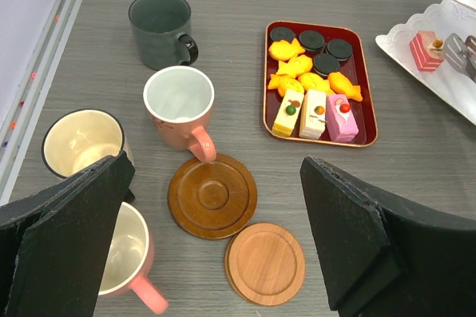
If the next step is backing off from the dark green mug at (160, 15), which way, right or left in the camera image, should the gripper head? right
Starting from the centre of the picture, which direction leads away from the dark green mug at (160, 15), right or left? right
